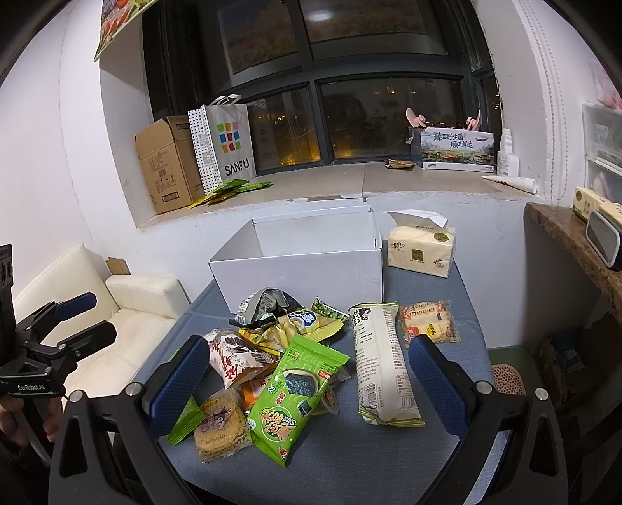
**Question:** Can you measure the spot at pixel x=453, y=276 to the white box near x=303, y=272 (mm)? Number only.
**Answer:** 306

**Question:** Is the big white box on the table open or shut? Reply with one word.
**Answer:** Open

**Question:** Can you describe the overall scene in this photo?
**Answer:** A table with a blue-grey covering holds a heap of packaged snacks, a white box and a pack of tissues. Behind it is a dark-framed window with a wide sill where bags, boxes and a bottle are sitting. A cream armchair is on the left, and black gripper parts show in the foreground.

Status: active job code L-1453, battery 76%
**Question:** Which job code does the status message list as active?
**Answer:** The active job code is L-1453.

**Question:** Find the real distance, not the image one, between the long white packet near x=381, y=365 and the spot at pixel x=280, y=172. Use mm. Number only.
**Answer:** 1071

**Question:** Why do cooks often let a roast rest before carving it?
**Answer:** Resting helps the meat hold on to its juices when it is cut.

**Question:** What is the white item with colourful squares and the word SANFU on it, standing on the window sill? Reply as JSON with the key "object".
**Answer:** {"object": "shopping bag"}

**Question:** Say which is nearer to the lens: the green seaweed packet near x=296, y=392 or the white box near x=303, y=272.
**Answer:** green seaweed packet

